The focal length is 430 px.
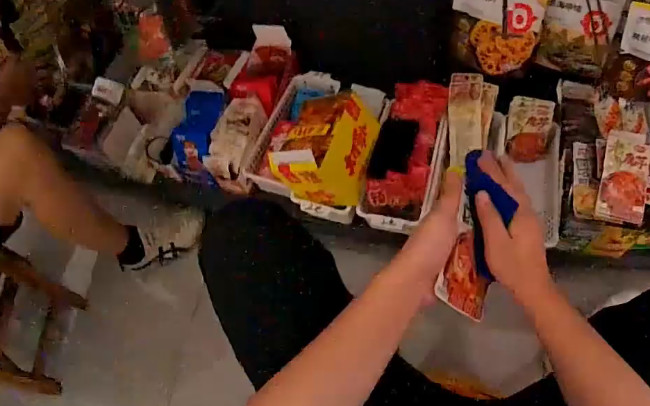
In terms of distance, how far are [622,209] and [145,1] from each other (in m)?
1.055

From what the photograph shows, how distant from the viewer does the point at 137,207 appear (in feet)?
3.273

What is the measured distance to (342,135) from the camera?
75.1 cm

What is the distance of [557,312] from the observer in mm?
347

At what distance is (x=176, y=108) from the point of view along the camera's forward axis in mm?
977

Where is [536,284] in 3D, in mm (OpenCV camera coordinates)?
(200, 86, 375)

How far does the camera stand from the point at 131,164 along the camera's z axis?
97.2 cm

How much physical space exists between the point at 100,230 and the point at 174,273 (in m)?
0.228

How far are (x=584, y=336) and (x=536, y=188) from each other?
57.5 cm

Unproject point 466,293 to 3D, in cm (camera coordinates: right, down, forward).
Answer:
(13.8, 9.4, 40.9)

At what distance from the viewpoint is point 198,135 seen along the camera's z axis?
93.0cm

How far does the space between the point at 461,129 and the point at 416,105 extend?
11.0 cm

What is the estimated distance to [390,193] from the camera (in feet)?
2.477

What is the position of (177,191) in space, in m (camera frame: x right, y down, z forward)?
(-0.351, -0.015, 0.968)

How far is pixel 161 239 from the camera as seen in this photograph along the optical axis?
3.300 feet

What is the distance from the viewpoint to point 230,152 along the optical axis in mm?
887
